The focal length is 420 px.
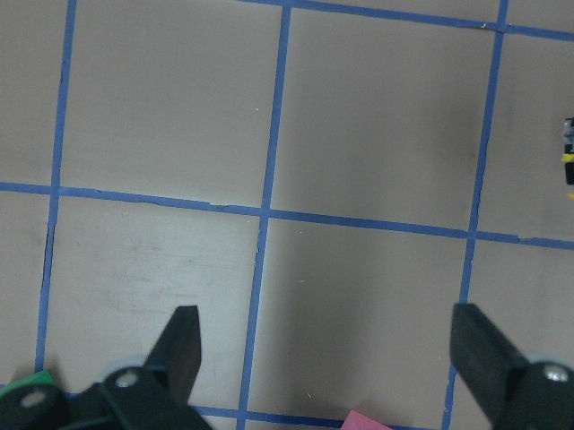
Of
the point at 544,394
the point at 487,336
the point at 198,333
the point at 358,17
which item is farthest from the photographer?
the point at 358,17

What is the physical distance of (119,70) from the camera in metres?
0.466

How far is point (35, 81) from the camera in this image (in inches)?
18.32

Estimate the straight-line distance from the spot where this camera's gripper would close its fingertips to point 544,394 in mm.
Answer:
81

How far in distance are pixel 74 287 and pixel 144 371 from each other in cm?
43.2

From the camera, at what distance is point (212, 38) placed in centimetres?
46.6

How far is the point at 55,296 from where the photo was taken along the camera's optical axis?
1.565ft

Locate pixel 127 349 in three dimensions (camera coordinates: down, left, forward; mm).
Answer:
(157, 191, 481)

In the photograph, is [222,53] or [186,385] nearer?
[186,385]

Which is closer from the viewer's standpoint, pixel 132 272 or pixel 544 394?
pixel 544 394

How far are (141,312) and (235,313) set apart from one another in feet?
0.353

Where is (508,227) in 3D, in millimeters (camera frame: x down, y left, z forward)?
(16, -245, 479)

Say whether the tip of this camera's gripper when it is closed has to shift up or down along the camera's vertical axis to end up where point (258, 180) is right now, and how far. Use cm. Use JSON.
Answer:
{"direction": "up", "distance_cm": 7.6}

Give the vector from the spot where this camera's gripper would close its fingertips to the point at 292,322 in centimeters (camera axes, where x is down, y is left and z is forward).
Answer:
(8.7, 1.3, 32.3)

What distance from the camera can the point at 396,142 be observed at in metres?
0.474

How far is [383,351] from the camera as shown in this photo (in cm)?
48.4

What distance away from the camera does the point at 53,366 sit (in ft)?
1.577

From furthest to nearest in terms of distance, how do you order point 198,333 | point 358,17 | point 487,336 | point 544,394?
1. point 358,17
2. point 198,333
3. point 487,336
4. point 544,394

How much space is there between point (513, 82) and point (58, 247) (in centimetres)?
54.7

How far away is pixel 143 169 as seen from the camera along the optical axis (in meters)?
0.472

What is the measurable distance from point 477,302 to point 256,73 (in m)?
0.363

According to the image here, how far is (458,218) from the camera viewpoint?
1.569 feet

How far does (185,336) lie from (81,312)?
41.8 centimetres

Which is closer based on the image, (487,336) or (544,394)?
(544,394)

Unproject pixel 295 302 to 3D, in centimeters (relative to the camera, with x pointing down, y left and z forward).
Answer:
(10.2, -0.1, 48.1)

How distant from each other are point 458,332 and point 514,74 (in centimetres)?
43.4

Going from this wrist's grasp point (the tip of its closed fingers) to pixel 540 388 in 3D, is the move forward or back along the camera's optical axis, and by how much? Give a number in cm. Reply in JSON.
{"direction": "back", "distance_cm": 6.7}
